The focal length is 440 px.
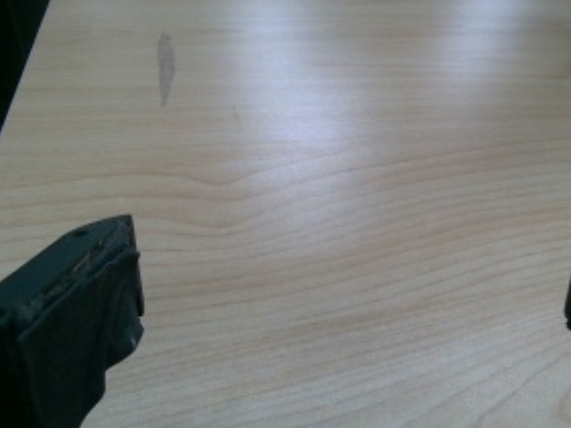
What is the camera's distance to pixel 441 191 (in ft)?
0.631

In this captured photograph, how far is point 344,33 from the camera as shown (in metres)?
0.314

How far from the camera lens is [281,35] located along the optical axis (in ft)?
0.997

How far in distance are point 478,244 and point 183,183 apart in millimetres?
122

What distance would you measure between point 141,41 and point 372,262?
0.696ft

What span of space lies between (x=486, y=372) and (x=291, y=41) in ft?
0.791

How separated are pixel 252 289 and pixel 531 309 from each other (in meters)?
0.097

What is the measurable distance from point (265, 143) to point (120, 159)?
64mm

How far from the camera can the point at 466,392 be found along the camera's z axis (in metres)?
0.125

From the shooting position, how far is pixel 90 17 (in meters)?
0.304

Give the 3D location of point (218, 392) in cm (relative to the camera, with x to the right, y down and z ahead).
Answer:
(-1.9, 5.0, 12.2)

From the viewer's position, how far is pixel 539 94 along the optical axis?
267mm

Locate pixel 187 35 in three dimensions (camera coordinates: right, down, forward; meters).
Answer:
(-0.063, -0.116, 0.293)

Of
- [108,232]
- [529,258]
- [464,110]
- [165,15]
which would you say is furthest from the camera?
[165,15]

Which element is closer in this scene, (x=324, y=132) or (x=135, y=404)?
(x=135, y=404)

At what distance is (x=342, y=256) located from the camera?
16.1 cm

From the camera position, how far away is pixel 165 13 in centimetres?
31.8

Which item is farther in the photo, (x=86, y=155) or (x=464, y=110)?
(x=464, y=110)

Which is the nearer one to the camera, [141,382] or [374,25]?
[141,382]

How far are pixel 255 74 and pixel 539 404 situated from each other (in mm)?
215

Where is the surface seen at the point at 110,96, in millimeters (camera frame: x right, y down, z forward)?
(-89, -60, 233)

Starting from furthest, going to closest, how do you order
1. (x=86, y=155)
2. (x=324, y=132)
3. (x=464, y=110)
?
(x=464, y=110) → (x=324, y=132) → (x=86, y=155)

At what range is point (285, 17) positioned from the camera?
0.329 m
